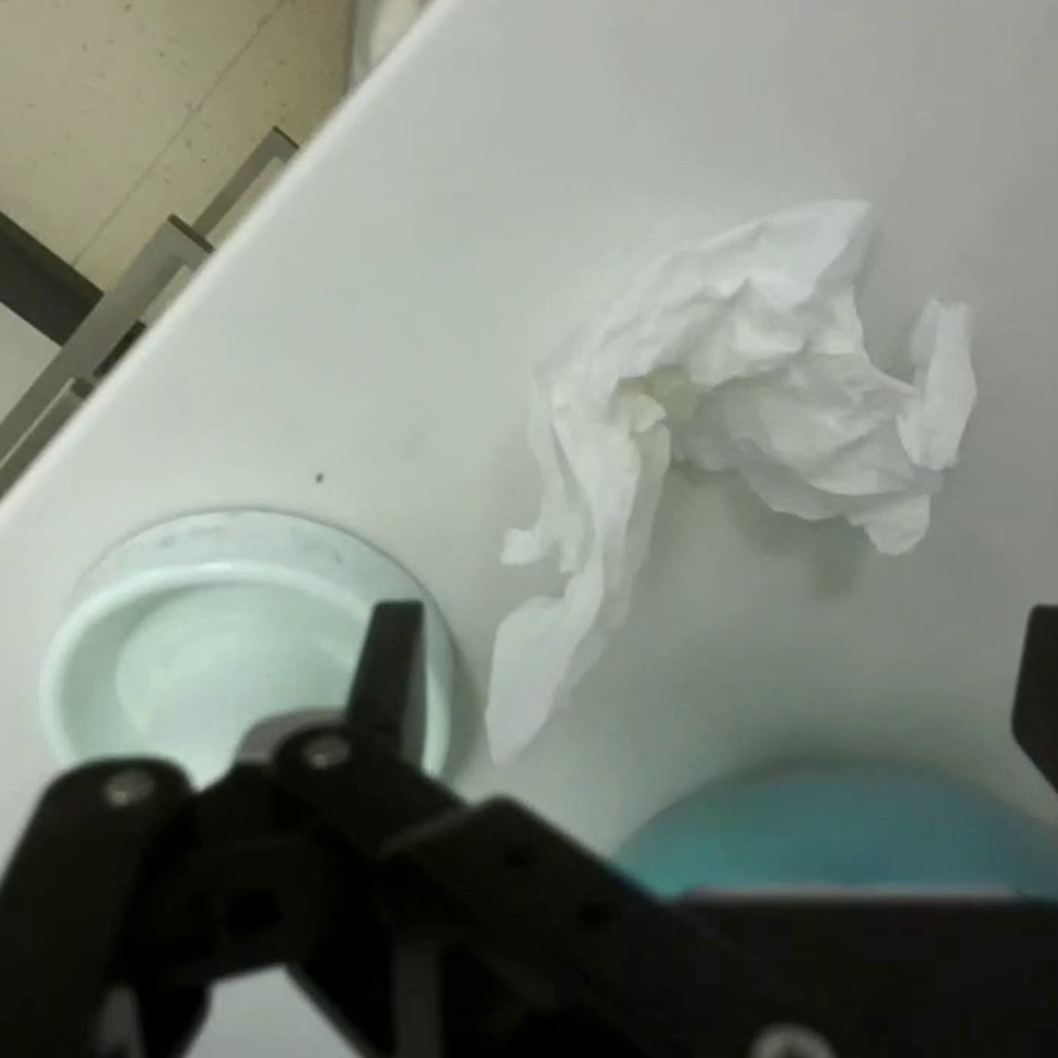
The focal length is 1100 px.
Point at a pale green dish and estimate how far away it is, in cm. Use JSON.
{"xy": [209, 638], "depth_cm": 26.3}
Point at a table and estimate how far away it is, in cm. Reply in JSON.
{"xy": [383, 352], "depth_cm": 23.8}
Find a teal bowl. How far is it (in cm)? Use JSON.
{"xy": [864, 833], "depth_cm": 24.9}
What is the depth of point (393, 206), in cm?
22.1
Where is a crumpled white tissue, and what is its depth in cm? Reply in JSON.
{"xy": [744, 372], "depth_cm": 21.0}
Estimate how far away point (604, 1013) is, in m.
0.07
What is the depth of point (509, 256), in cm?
22.8
